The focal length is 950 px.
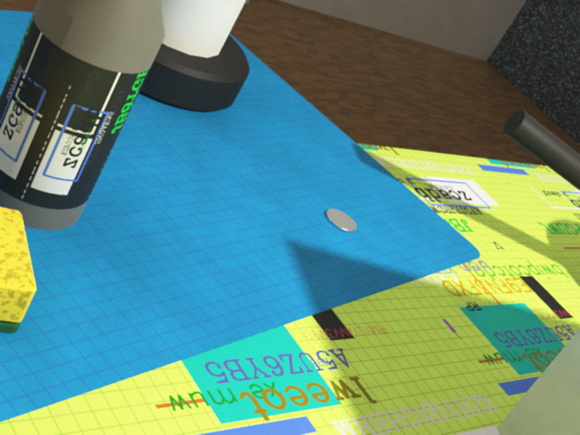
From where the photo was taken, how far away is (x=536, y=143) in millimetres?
719

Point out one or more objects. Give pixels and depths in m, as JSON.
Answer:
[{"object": "coin", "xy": [341, 220], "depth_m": 0.708}]

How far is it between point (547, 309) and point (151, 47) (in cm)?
42.6

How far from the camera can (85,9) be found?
0.462m

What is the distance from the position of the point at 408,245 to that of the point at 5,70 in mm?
323

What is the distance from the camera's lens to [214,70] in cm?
73.5

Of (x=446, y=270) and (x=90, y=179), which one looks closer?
(x=90, y=179)

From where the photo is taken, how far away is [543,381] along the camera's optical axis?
562 millimetres

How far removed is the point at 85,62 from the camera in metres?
0.471

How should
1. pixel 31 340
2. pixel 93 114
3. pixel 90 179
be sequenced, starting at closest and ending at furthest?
pixel 31 340, pixel 93 114, pixel 90 179

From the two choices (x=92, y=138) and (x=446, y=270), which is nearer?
(x=92, y=138)

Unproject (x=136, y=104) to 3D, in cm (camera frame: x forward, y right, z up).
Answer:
(70.5, -11.4, 8.4)

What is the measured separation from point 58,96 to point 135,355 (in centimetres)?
13.7

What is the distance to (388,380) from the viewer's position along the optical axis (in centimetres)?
57.1

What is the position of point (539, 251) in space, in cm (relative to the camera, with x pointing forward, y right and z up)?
(86.0, 22.6, -3.1)

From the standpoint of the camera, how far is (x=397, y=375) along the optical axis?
1.905 feet

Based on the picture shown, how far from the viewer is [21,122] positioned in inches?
19.34

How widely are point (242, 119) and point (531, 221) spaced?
1.030 feet
